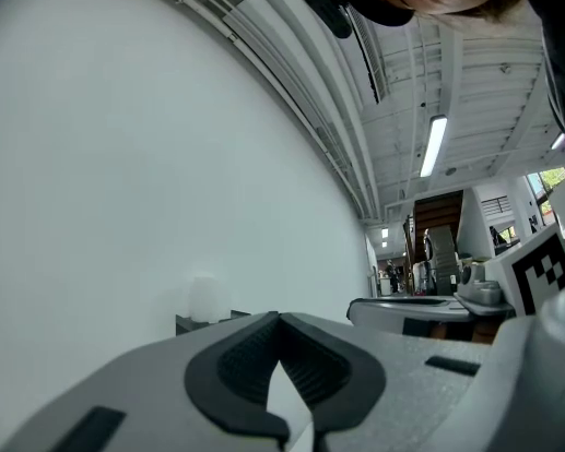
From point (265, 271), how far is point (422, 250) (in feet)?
15.138

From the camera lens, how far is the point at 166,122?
1.356 feet

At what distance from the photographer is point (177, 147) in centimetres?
43.8

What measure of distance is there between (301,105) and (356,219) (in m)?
2.554

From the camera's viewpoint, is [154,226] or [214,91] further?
[214,91]

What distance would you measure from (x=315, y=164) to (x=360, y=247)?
1.996m

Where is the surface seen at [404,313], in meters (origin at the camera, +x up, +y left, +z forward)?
(-0.065, -0.093, 0.098)

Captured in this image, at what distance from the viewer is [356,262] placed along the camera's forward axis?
2.368 meters

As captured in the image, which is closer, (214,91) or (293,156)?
(214,91)

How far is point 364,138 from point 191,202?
178.4 centimetres

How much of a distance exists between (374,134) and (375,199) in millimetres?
1207

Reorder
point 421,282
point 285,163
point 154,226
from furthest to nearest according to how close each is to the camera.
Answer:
point 421,282, point 285,163, point 154,226

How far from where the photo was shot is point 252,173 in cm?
73.5

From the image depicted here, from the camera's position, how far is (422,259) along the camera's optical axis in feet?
11.502

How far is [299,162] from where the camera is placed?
1.261 metres

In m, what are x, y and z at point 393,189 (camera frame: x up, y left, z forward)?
(0.768, -2.266, 2.987)

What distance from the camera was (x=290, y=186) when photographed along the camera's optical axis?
1027mm

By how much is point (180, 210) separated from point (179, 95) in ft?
1.474

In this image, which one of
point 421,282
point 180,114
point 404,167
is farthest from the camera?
point 421,282

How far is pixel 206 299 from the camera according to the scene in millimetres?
410

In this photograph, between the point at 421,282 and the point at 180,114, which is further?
the point at 421,282

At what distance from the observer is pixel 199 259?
0.435 meters

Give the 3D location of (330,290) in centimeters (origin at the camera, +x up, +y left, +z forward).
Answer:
(-52.8, -39.4, 125.6)
